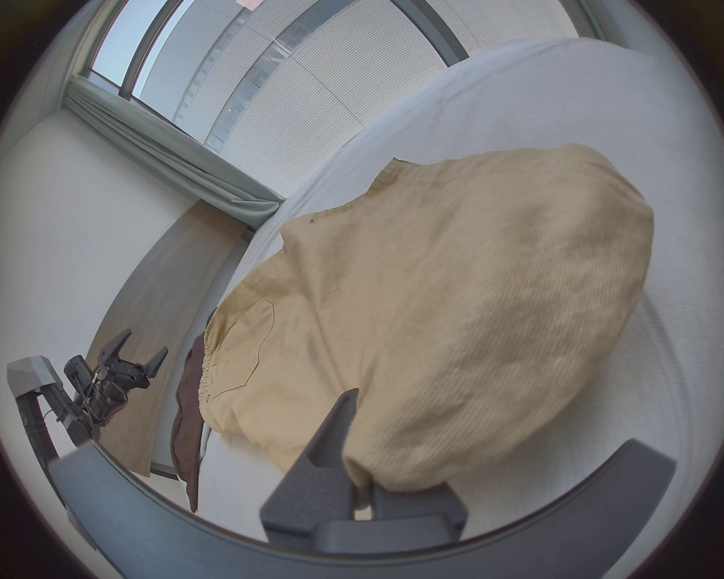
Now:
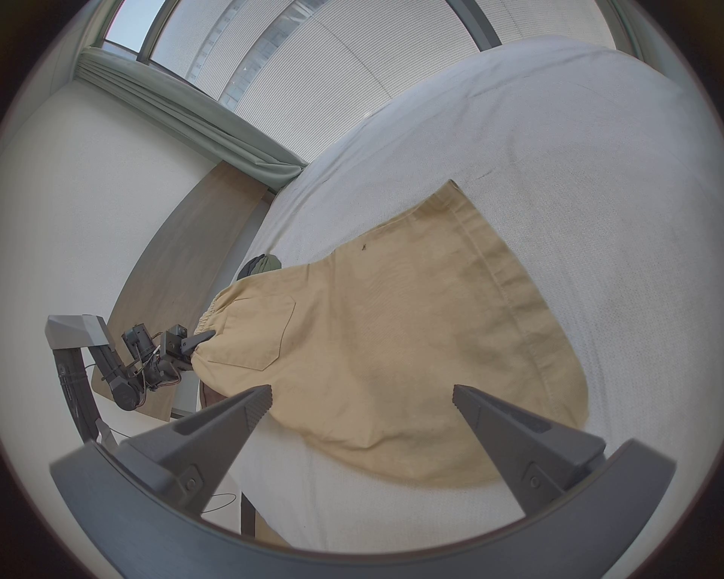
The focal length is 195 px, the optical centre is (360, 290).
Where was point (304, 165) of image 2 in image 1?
[282, 201]
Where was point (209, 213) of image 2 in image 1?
[185, 253]
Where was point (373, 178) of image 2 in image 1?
[340, 202]
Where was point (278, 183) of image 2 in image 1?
[256, 220]
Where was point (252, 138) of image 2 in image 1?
[228, 175]
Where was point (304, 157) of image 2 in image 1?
[282, 194]
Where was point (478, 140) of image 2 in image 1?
[462, 135]
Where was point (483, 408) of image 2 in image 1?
on the gripper
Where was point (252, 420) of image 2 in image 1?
on the gripper
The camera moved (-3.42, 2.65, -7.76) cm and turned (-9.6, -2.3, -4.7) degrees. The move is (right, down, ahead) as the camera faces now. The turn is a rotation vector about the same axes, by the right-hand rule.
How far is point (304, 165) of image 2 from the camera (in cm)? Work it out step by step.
Match in image 1: (282, 201)
Lens distortion: too large to triangulate
Depth ≈ 111.3 cm
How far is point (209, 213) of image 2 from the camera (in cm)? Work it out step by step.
Match in image 1: (185, 253)
Lens distortion: too large to triangulate
Depth ≈ 89.4 cm
